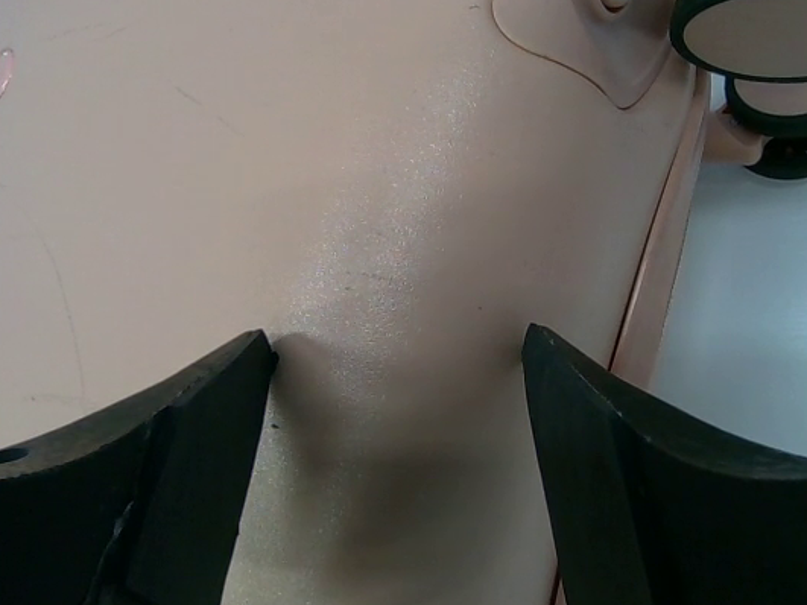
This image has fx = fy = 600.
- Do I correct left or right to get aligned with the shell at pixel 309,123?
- left
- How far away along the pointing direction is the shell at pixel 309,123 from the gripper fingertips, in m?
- about 0.055 m
